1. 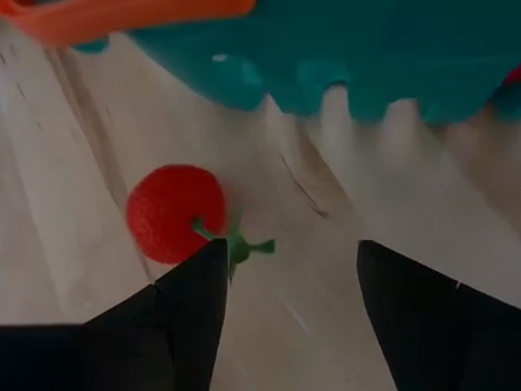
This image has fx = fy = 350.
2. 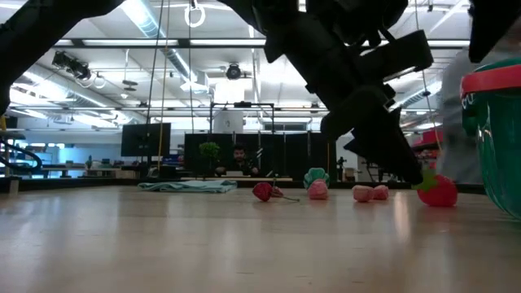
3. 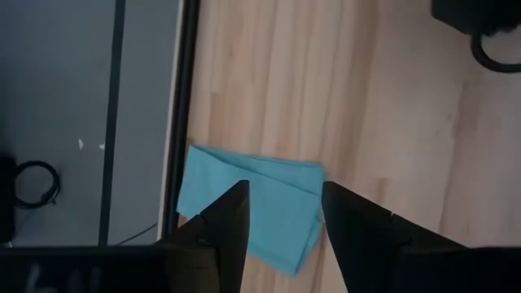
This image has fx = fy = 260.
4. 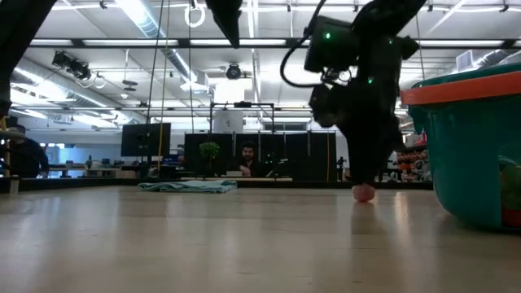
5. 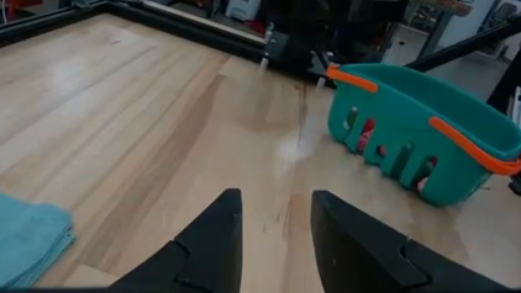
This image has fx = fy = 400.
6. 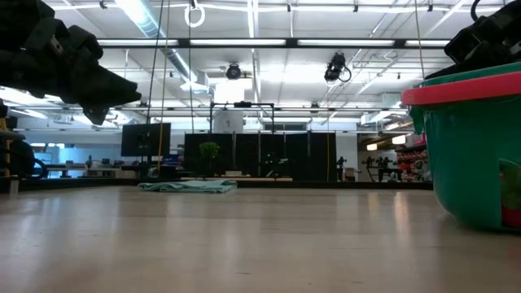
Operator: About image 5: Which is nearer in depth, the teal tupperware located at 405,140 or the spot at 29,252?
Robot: Pretty sure it's the spot at 29,252.
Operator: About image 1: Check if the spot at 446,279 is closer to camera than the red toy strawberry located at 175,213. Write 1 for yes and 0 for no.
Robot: 1
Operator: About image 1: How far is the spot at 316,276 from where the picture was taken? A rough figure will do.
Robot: Looks like 14 cm.
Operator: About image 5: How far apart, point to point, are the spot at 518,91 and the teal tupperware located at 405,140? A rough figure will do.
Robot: roughly 37 cm
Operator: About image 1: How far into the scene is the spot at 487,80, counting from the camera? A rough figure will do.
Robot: It's 10 cm away.
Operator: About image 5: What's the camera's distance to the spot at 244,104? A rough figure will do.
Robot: Looks like 56 cm.
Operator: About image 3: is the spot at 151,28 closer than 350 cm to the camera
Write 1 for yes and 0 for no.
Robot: 1
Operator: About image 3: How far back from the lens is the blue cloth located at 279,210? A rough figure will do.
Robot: The camera is 39 cm from the blue cloth located at 279,210.
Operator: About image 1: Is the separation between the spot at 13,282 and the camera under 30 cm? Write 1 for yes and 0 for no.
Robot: 1
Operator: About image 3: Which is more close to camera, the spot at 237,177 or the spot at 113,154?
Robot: Closer: the spot at 237,177
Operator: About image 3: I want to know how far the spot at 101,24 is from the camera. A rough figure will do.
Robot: That's 159 cm.
